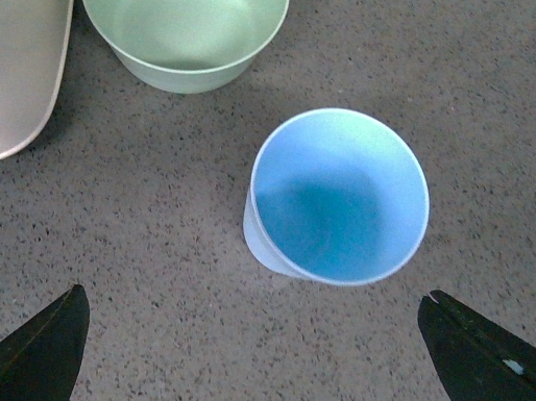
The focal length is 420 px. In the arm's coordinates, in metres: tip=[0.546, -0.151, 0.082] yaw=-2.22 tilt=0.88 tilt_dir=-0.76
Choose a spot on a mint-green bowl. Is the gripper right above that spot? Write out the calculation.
Mint-green bowl: at (187, 22)
Going straight down, the gripper lands at: (188, 338)
Gap right in the image ≈ -0.011 m
Gap up in the image ≈ 0.200 m
Image right, in the arm's axes = (cos(yaw), sin(yaw)) = (cos(-2.22), sin(-2.22)) = (-0.605, -0.797)
Image up, in the arm's axes = (-sin(yaw), cos(yaw)) = (0.797, -0.605)
Move = gap right × image right + gap up × image up = -0.011 × (-0.605, -0.797) + 0.200 × (0.797, -0.605) = (0.166, -0.112) m
Target = tip + move = (0.546, -0.151) + (0.166, -0.112) = (0.712, -0.263) m
Distance to move = √(0.166² + (-0.112)²) = 0.200 m
Lined up (within 0.02 m)? 0.200 ≥ 0.02, so no
